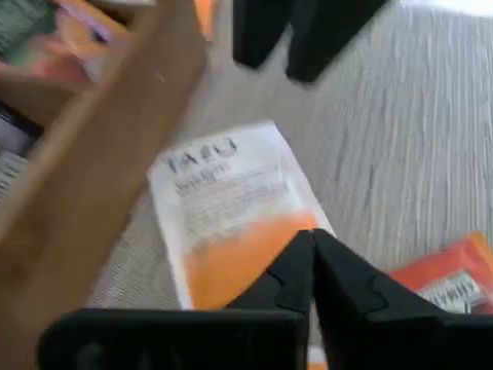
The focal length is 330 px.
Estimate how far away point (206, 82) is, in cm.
18.8
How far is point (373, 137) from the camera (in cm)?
16.8
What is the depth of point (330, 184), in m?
0.153
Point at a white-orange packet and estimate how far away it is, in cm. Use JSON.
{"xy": [228, 206], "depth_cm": 14.6}
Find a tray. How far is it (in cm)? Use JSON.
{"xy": [79, 195], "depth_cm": 11.1}
